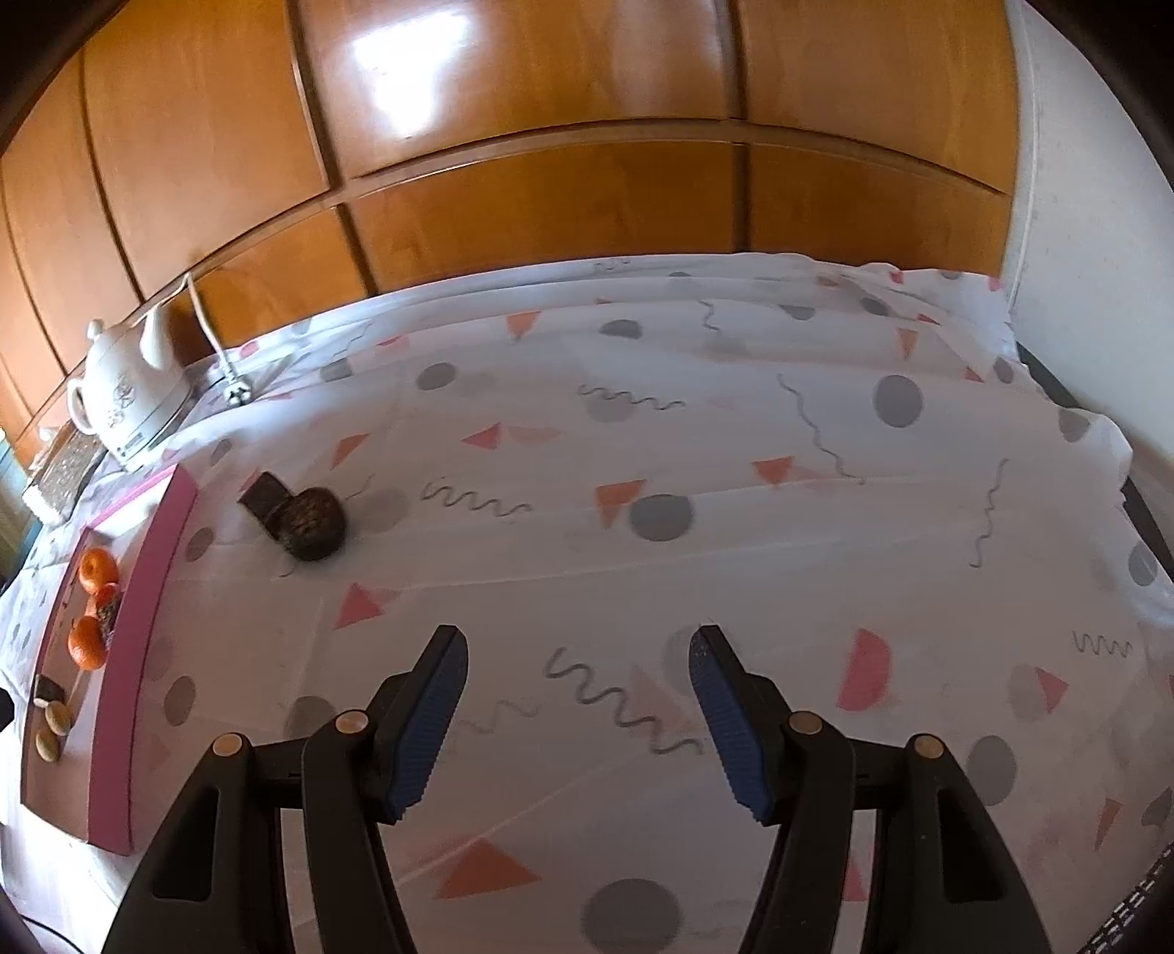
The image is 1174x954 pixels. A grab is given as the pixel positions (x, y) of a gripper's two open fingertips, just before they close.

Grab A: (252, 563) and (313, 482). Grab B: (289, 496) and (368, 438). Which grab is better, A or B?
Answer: A

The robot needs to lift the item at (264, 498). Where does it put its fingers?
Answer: [[269, 561], [338, 484]]

